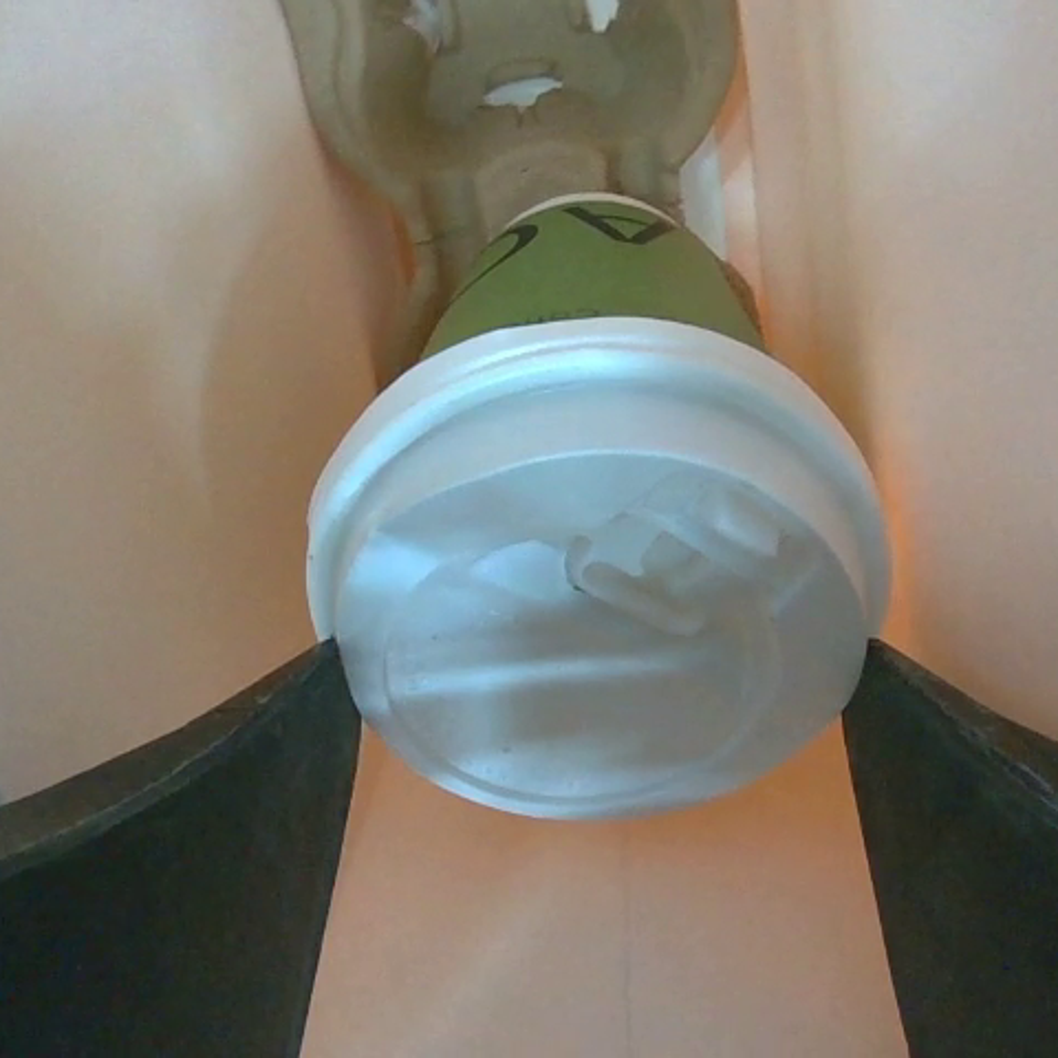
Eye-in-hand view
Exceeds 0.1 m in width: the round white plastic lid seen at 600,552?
No.
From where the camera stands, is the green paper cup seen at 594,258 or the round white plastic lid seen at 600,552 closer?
The round white plastic lid.
